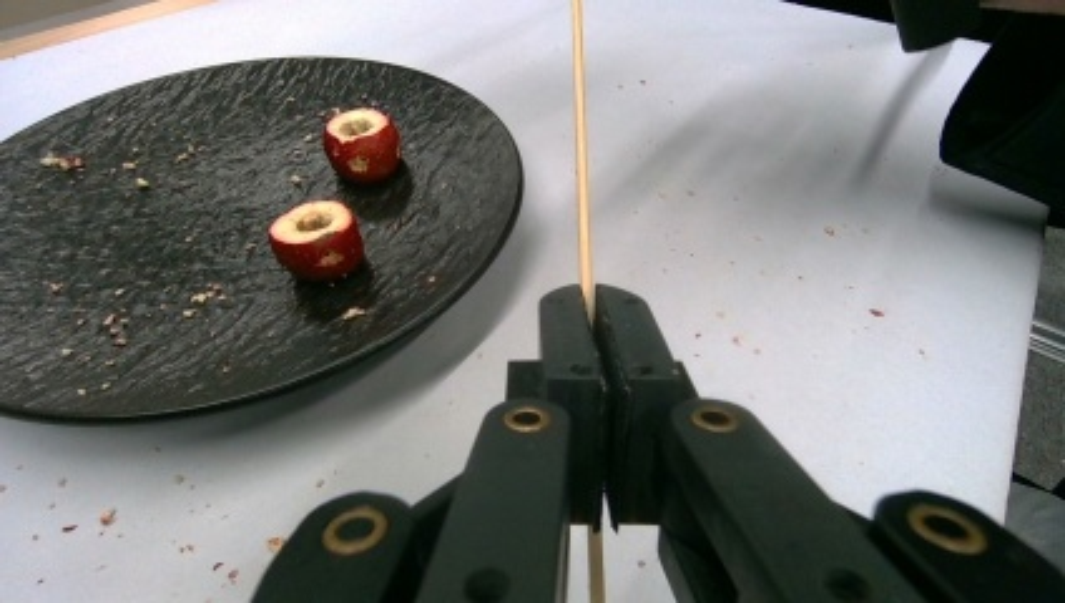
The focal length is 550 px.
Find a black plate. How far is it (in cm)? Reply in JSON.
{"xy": [162, 322], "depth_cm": 16.9}
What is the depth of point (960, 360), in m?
0.180
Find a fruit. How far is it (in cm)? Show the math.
Pixel: (315, 239)
Opposite edges: (272, 241), (362, 241)
Span in the image = 362 - 272 = 90 px
Physical span: about 2.8 cm
Depth = focal length * physical span / span in the image = 550 * 2.8 / 90 = 17.1 cm
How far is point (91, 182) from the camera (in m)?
0.215
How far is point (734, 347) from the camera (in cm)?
18.2
